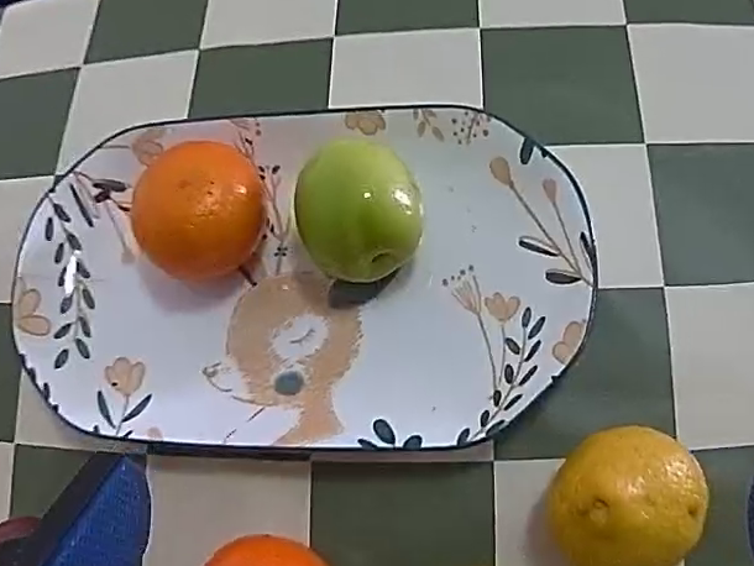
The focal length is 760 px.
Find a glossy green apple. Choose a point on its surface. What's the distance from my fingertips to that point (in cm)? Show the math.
Where the fingertips would meet: at (450, 456), depth ≈ 12.9 cm
Glossy green apple: at (361, 206), depth ≈ 30.6 cm
Ahead = object depth - fingertip depth = 30.6 - 12.9 = 17.7 cm
Right of the fingertips ≈ -3.4 cm
Down from the fingertips ≈ -5.2 cm
Straight-line distance = √(ahead² + right² + down²) = √(17.7² + (-3.4)² + (-5.2)²) = 18.8 cm
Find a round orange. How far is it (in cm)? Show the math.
Location: (195, 211)
Edge pixels: (177, 278), (222, 141)
Size in pixels = √((222 - 177)² + (278 - 141)²) = 144 px
Physical size ≈ 6.4 cm
Depth = focal length · physical size / size in pixels = 760 · 6.4 / 144 = 33.8 cm
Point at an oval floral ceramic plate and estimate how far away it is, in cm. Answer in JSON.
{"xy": [511, 297], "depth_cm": 33.5}
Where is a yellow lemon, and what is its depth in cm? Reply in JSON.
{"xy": [626, 501], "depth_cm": 24.9}
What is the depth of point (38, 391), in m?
0.312
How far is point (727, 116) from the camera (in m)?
0.371
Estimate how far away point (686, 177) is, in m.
0.361
